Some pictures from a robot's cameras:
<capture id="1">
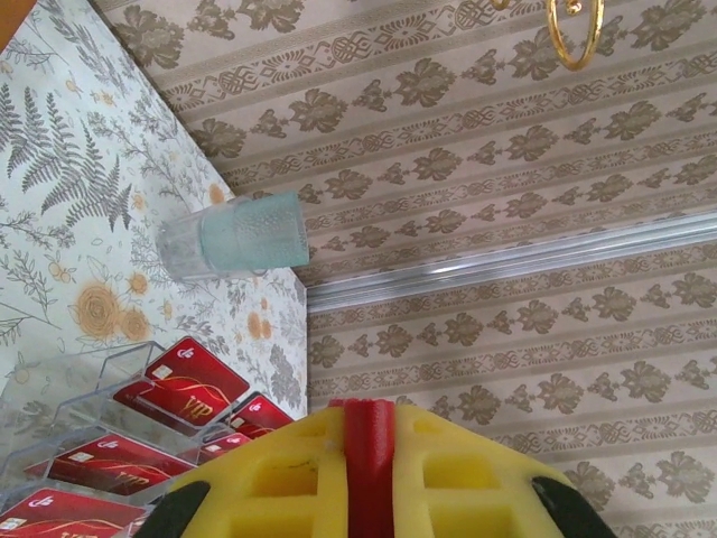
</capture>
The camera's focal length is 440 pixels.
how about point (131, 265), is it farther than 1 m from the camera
No

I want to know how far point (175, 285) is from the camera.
Around 0.450 m

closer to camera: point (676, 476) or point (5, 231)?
Point (5, 231)

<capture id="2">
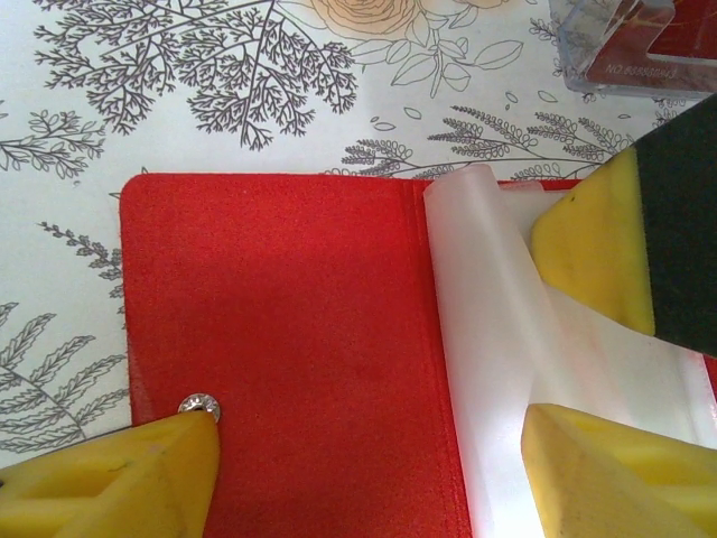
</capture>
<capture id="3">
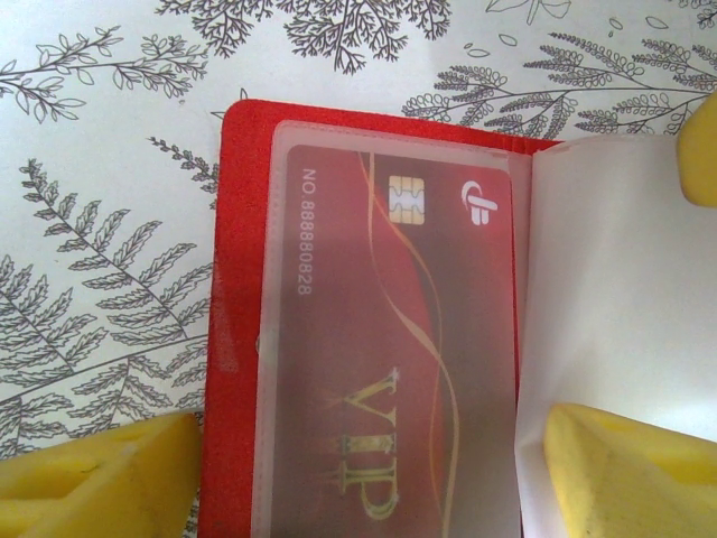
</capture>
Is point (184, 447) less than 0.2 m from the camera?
Yes

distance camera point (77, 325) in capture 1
Around 0.321 m

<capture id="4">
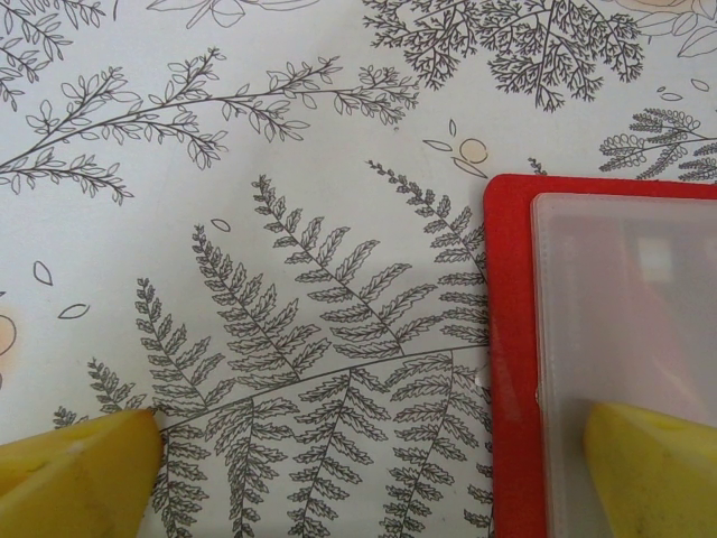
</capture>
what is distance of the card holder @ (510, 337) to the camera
Around 0.102 m

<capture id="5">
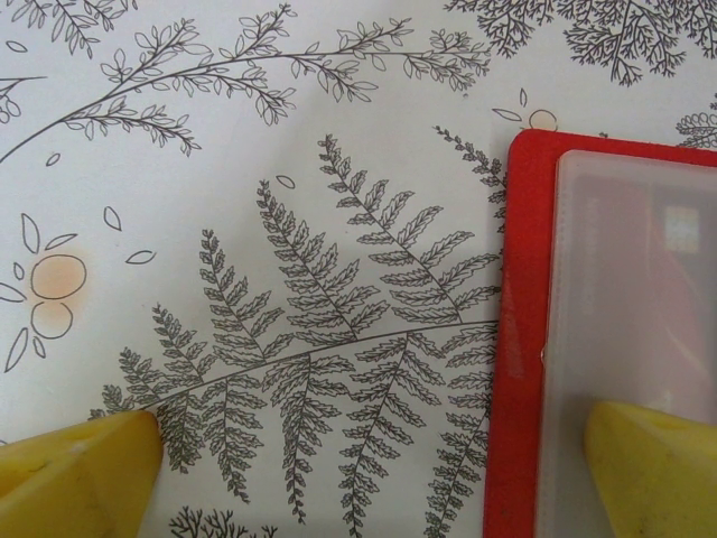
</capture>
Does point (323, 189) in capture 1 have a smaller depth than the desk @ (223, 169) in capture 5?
No

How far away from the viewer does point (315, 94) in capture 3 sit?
Around 0.113 m

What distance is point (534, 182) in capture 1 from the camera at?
Around 0.688 m

